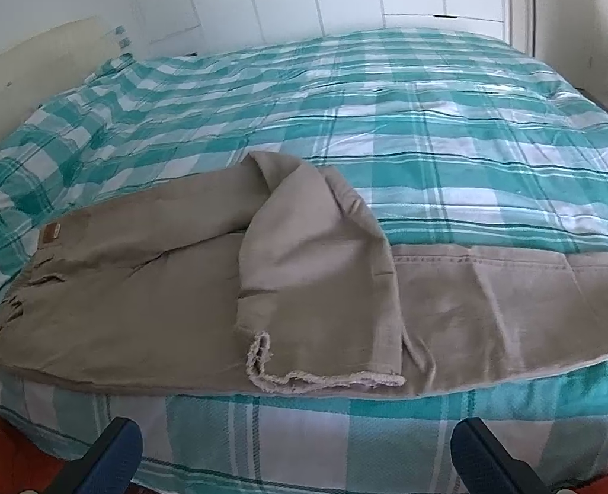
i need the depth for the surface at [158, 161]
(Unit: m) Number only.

0.751

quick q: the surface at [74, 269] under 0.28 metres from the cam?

no

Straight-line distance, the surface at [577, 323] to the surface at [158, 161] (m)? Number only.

0.796

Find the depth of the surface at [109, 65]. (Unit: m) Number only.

1.325

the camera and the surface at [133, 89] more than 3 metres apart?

no

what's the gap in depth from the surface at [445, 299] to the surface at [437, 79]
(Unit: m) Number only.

0.524

